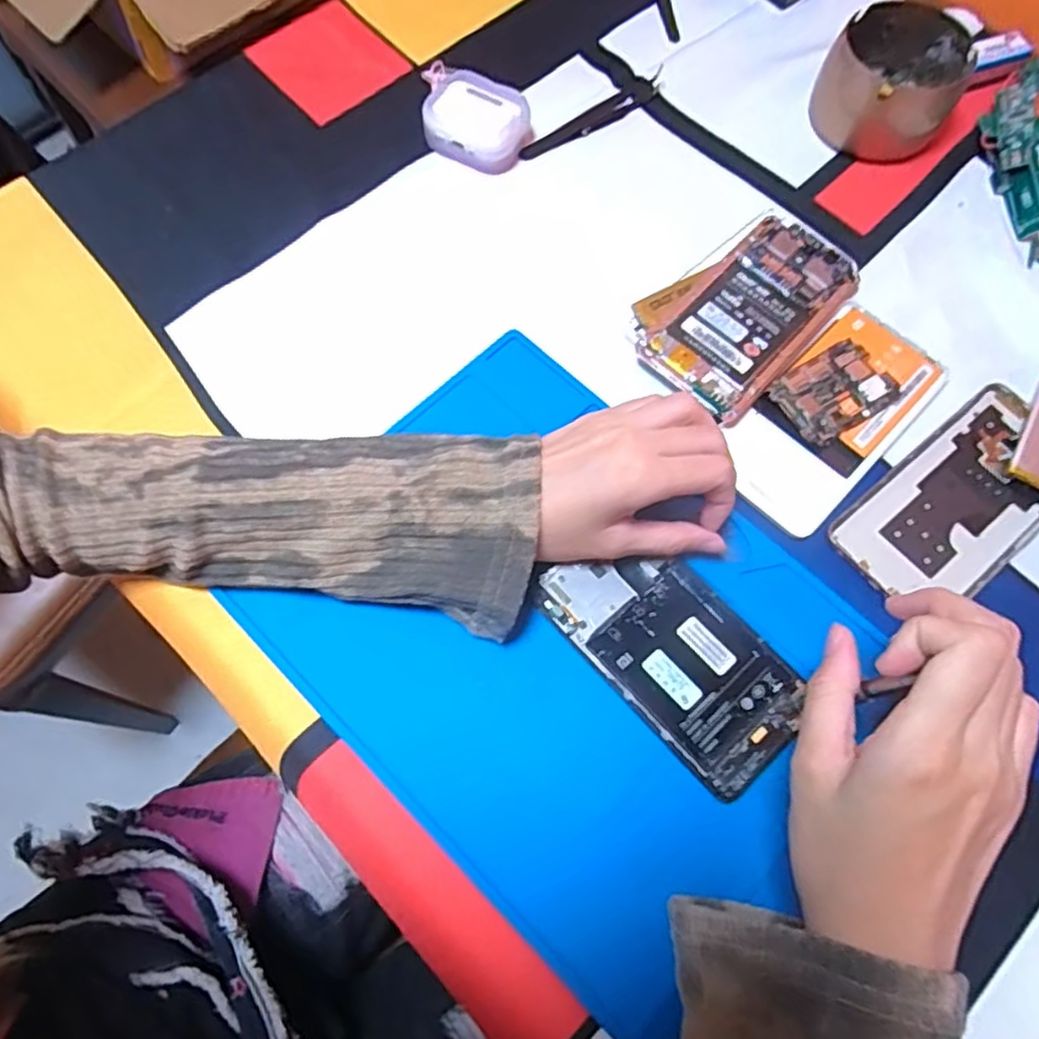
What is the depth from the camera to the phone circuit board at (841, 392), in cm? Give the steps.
Edge pixels: (801, 440), (890, 375)
Physical span across the line of sight ≈ 6.3 cm
Apparent span = √((890 - 801)² + (440 - 375)²) = 110 px
Focal length ≈ 670 px
Depth = focal length · physical span / apparent span = 670 · 6.3 / 110 = 38.4 cm
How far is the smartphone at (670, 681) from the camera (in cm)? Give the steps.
Edge pixels: (548, 569), (751, 785)
Physical span across the line of sight ≈ 14.9 cm
Apparent span = √((751 - 548)² + (785 - 569)²) = 296 px
Depth = focal length · physical span / apparent span = 670 · 14.9 / 296 = 33.7 cm
